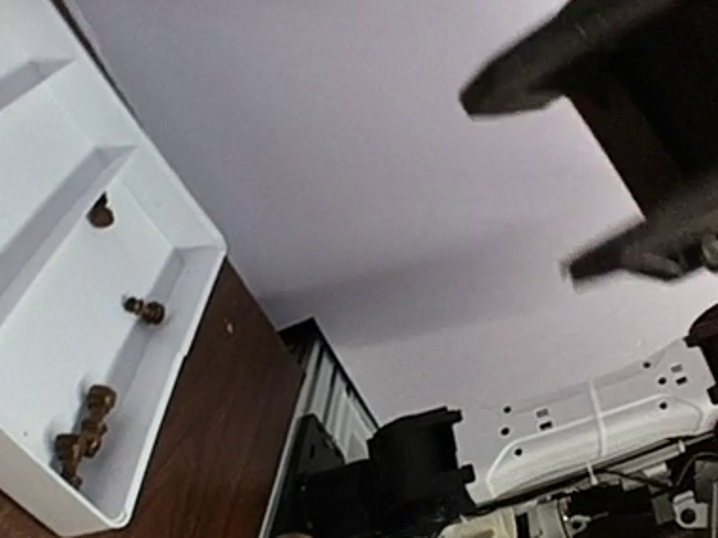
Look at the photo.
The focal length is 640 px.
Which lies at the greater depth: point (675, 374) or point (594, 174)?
Farther: point (594, 174)
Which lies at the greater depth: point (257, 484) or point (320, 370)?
Farther: point (320, 370)
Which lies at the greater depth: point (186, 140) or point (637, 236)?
Farther: point (186, 140)
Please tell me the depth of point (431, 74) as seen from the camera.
Point (431, 74) sits about 55.4 centimetres away.
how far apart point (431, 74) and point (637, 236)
Best guess: 47.1 centimetres.
